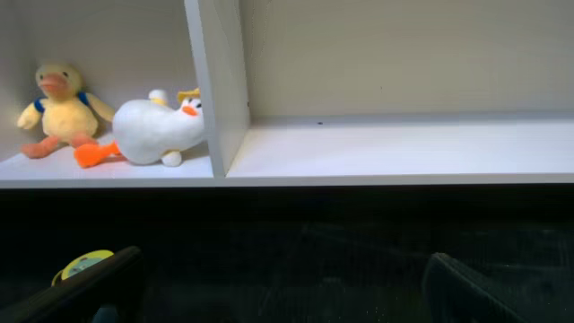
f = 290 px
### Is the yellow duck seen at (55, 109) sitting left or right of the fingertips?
I'd say left.

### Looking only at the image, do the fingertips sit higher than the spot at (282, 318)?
Yes.

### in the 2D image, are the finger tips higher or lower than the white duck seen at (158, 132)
The finger tips are lower in the 2D image.

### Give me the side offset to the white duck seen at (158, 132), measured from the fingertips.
Roughly 14.4 centimeters left.

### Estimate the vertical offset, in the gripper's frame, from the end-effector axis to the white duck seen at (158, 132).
The up/down move of the end effector in its own frame that lines it up with the white duck seen at (158, 132) is 4.7 centimeters down.

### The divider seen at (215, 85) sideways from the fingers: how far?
Looks like 7.4 centimeters left.

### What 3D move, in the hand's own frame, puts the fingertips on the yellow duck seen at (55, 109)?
It's 31.8 centimeters left, 4.9 centimeters down and 30.4 centimeters forward.

